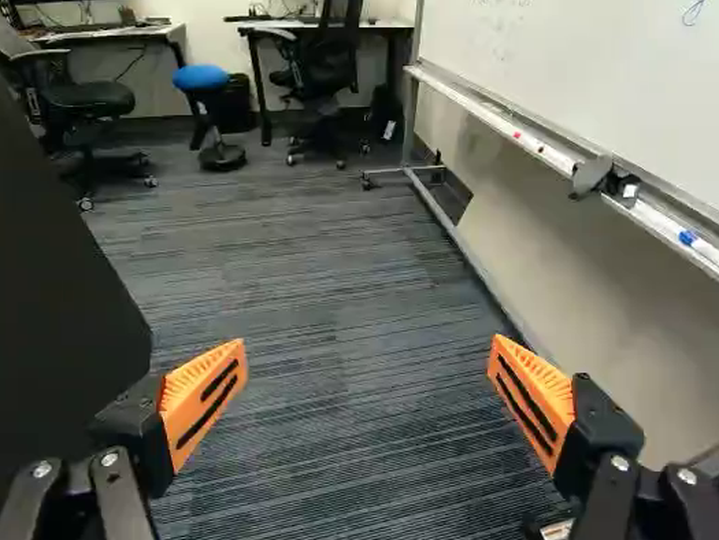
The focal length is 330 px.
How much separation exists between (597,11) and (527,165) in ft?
1.699

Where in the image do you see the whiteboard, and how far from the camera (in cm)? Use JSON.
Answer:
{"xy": [595, 52], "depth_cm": 70.7}

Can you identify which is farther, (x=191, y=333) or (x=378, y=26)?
(x=378, y=26)

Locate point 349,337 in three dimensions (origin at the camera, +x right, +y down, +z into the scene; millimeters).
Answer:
(-36, 247, 1193)

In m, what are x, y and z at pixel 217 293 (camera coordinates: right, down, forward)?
(-0.596, 0.098, 1.355)

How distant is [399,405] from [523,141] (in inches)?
33.39

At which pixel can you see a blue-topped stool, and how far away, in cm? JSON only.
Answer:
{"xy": [200, 76], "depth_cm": 185.4}

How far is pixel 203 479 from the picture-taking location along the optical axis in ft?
2.781

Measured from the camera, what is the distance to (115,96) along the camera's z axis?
1.724 metres

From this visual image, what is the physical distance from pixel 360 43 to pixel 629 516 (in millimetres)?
3261

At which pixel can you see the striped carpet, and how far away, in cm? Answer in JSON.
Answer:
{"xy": [308, 287], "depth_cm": 139.0}

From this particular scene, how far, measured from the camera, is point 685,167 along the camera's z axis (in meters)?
0.568

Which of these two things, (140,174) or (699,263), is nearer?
(699,263)

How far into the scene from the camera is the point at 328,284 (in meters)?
1.404

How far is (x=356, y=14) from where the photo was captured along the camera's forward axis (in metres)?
1.830

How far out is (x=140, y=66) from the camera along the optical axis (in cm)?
254.8

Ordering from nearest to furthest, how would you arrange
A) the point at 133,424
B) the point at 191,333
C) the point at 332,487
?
the point at 133,424 < the point at 332,487 < the point at 191,333

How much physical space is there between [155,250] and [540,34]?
171.6 centimetres

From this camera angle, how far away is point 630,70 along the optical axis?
637 mm

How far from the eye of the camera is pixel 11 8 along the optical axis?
2.081 meters
